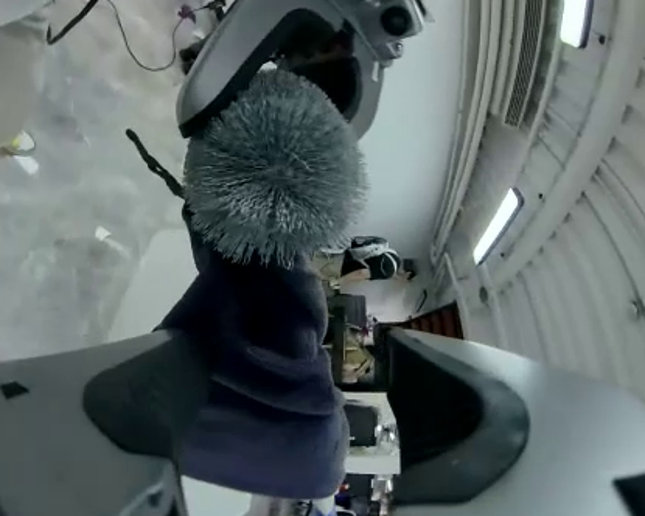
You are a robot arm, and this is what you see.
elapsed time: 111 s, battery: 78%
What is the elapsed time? The elapsed time is 111 s.
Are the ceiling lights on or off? On
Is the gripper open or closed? Open
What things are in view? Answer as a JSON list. ["dark blue knit hat", "grey pom-pom", "gripper jaws", "grey and black device", "ceiling lights", "person", "cable", "floor", "white wall"]
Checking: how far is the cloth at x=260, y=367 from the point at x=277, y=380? Somewhere around 1.0cm.
